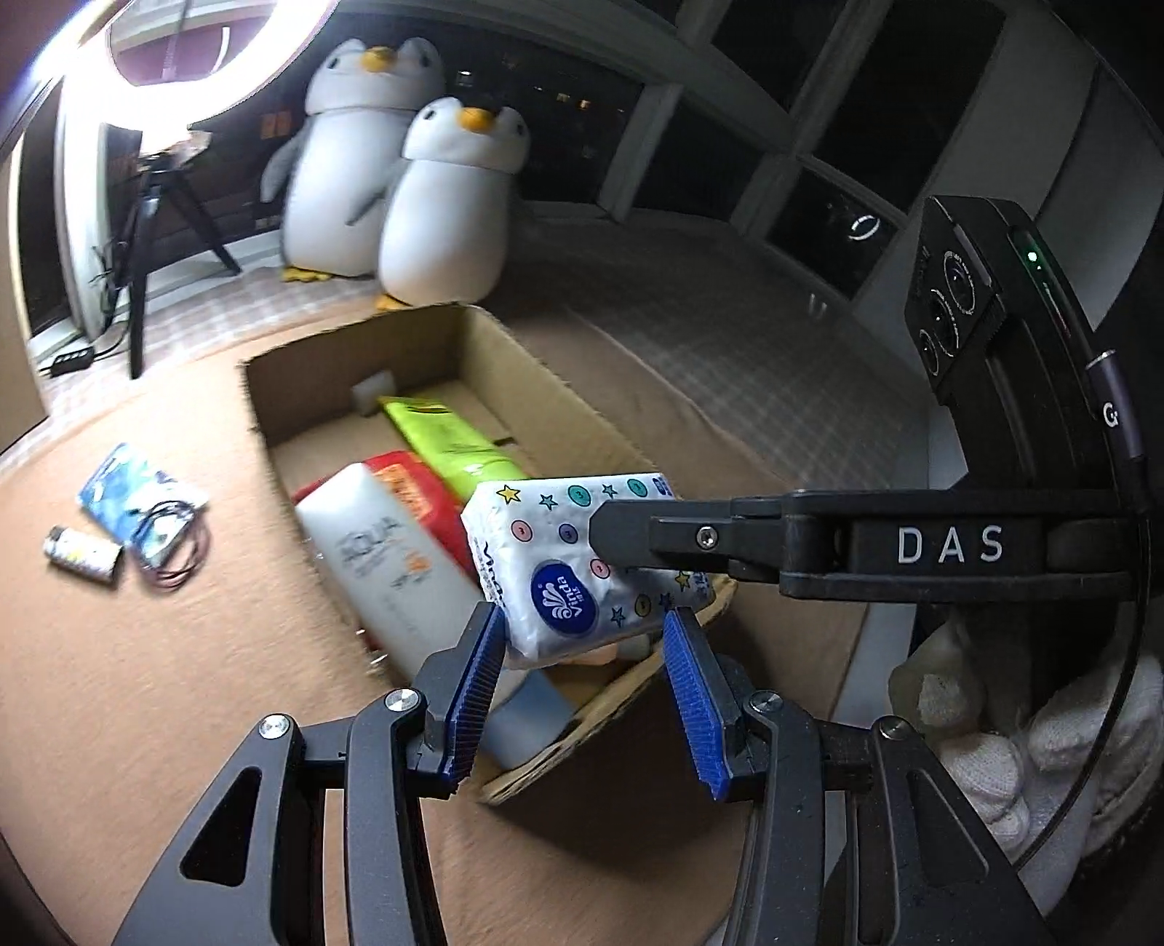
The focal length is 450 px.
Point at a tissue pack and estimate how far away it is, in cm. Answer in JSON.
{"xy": [564, 602], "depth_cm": 11.7}
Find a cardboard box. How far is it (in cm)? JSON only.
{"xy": [455, 356], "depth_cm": 31.8}
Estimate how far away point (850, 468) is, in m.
0.48
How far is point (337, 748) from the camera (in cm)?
6.5
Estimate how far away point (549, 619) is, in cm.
11.3
